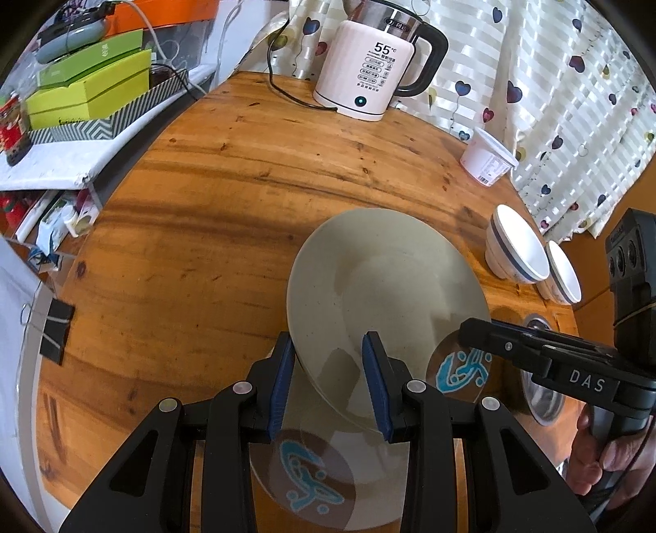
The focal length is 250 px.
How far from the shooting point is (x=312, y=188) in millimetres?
250

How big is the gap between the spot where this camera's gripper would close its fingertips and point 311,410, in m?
0.046

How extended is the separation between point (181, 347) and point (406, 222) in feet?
0.591

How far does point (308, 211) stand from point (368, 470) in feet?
0.714

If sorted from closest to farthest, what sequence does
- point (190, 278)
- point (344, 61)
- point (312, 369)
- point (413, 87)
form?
point (312, 369), point (190, 278), point (344, 61), point (413, 87)

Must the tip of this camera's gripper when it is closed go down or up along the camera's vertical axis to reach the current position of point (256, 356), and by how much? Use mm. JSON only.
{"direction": "down", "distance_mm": 19}

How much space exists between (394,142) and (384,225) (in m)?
0.293

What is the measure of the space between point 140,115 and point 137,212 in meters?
0.233

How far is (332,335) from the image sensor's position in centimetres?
12.7

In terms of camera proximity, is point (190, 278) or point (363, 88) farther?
point (363, 88)

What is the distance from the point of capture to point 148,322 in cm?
14.1

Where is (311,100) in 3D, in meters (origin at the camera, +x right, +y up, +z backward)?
(-0.027, 0.324, -0.387)

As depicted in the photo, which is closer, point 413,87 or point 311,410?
point 311,410

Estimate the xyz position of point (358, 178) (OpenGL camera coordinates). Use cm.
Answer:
(3.8, 11.4, -28.3)

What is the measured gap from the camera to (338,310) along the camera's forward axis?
138mm

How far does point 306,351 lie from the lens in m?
0.113

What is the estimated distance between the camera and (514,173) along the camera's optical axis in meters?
0.620

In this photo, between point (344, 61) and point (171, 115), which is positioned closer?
point (344, 61)

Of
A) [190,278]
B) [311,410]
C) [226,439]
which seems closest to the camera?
[226,439]

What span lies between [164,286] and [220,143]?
19.0 centimetres

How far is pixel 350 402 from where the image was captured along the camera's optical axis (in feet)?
0.359

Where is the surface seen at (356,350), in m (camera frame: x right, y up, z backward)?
(0.017, -0.041, -0.131)

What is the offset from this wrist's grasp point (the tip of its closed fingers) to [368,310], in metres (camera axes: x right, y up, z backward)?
(0.026, 0.013, -0.016)

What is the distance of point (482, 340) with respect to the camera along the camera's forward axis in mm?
134

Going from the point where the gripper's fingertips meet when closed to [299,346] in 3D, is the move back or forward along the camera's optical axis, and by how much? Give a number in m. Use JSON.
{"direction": "back", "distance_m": 0.018}

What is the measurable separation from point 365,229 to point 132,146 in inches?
15.21

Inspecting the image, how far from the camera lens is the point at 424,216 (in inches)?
11.25
